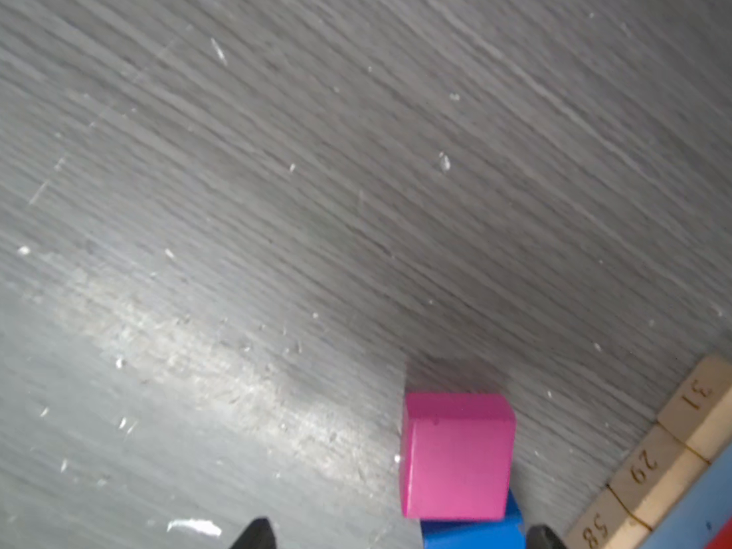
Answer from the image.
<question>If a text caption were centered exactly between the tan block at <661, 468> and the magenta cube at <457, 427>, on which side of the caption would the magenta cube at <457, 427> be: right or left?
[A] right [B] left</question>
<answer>[B]</answer>
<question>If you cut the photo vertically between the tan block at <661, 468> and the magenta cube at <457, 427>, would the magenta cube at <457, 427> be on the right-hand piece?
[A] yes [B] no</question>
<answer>[B]</answer>
